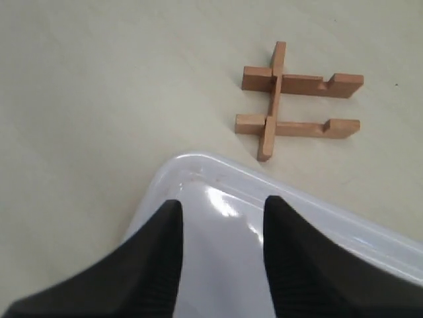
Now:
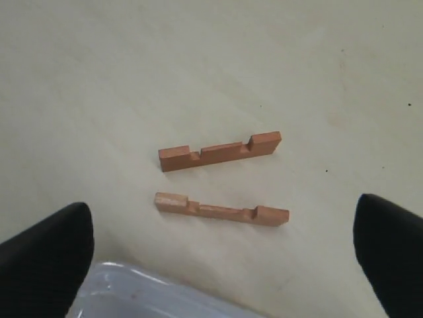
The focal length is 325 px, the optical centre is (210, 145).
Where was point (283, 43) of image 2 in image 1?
out of view
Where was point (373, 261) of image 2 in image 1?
on the gripper
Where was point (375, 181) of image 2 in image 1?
out of view
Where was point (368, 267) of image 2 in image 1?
on the gripper
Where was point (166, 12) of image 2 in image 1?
out of view
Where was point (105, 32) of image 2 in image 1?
out of view
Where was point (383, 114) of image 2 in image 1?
out of view
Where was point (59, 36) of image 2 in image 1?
out of view
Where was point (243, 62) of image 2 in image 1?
out of view
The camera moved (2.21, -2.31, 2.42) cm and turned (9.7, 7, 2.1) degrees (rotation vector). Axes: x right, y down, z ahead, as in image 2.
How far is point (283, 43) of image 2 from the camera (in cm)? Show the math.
Same point in image 1: out of view, so can't triangulate
Depth ≈ 26.4 cm
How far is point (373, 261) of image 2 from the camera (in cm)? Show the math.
Same point in image 1: it moves with the camera, so can't triangulate
Depth ≈ 10.8 cm
